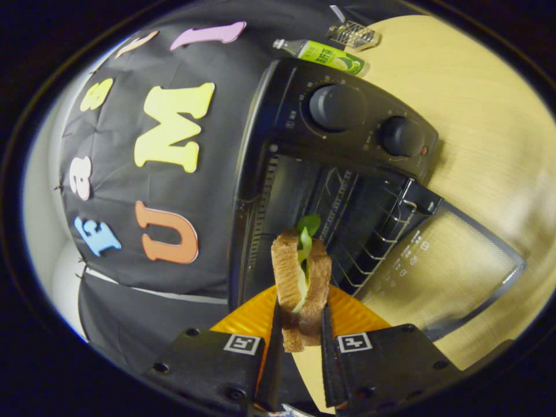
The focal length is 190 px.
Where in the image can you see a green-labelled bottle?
(325, 55)

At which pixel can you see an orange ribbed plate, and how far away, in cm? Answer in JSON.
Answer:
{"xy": [351, 315], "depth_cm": 8.1}

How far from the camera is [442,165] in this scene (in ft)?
0.429

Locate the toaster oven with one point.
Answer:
(330,174)

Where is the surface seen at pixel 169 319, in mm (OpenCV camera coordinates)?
(-551, 595, 644)

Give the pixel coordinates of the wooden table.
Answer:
(482, 115)

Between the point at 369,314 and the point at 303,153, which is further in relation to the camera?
the point at 303,153

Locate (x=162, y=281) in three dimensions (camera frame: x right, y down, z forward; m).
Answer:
(-0.630, 0.424, 0.801)

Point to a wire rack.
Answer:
(383, 231)

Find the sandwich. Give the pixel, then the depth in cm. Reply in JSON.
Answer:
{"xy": [300, 284], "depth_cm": 10.5}

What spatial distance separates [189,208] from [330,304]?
0.680 metres

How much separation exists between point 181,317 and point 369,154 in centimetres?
101.6

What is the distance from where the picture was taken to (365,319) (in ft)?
0.245

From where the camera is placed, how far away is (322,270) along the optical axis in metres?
0.104

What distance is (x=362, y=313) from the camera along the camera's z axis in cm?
8.2

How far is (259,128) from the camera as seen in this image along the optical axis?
0.100 m

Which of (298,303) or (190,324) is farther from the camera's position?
(190,324)

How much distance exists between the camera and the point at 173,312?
2.294 ft

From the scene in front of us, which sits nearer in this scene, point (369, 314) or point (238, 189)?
point (369, 314)

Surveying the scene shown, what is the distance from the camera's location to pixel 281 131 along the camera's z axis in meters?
0.102

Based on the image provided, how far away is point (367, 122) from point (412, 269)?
0.169 m

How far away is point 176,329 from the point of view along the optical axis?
59.8cm

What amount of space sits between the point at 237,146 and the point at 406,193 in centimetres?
53.7
